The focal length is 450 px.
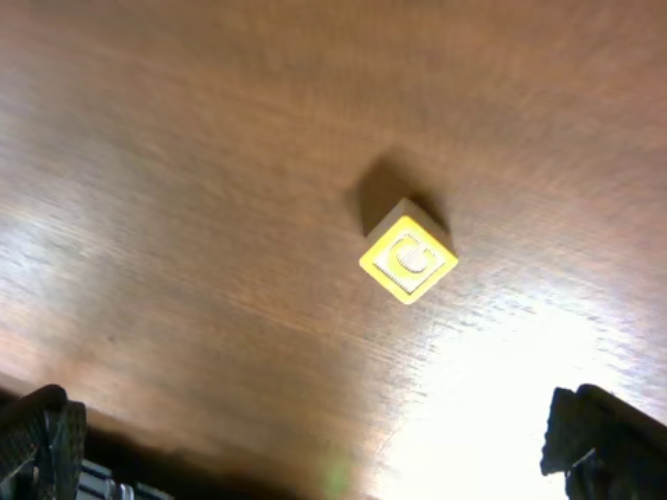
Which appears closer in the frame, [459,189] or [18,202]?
[459,189]

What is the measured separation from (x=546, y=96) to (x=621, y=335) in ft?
0.387

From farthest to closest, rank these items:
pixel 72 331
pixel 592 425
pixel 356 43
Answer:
1. pixel 72 331
2. pixel 356 43
3. pixel 592 425

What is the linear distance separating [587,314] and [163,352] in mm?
232

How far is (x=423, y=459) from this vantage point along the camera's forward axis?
266 mm

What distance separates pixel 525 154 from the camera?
20.3cm

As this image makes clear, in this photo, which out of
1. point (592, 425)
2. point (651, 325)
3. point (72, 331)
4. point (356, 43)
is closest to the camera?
point (592, 425)

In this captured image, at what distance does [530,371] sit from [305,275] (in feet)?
0.407

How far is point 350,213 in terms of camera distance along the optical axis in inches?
8.81

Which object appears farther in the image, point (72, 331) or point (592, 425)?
point (72, 331)

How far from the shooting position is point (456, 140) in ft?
0.674

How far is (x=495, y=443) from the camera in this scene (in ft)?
0.838

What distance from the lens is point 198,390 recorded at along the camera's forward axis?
27.7 centimetres

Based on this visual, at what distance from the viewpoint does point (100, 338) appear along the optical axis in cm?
27.5

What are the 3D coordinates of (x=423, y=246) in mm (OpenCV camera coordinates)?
(37, -2, 194)

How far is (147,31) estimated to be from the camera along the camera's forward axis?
0.208 meters

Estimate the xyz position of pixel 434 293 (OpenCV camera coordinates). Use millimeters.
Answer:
(50, 22, 231)

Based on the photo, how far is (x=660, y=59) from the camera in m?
0.185

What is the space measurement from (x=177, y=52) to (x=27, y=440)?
0.189 meters

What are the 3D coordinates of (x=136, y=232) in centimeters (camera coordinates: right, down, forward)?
(-11.1, -1.0, 24.6)

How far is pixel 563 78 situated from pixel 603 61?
0.049 feet

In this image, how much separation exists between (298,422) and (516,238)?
0.534ft
